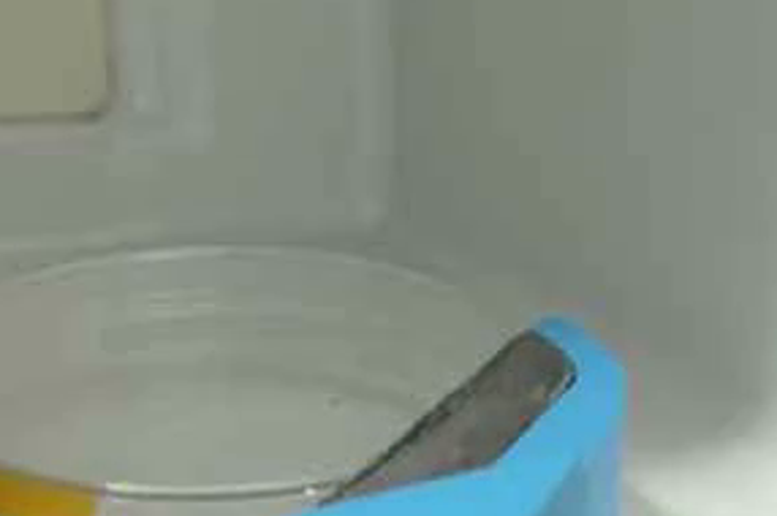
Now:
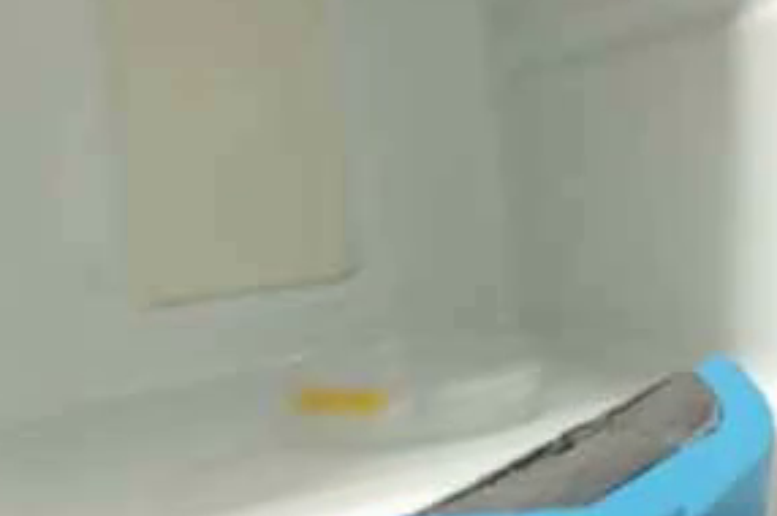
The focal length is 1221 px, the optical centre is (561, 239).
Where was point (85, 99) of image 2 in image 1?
out of view
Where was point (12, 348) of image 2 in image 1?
out of view
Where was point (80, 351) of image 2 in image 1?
out of view
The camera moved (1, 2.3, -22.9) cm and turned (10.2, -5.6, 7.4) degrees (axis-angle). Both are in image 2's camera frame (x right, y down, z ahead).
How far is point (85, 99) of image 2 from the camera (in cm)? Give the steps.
Match in image 1: out of view, so can't triangulate
Estimated depth ≈ 52.2 cm
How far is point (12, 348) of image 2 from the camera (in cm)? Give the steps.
Match in image 1: out of view, so can't triangulate
Estimated depth ≈ 51.8 cm
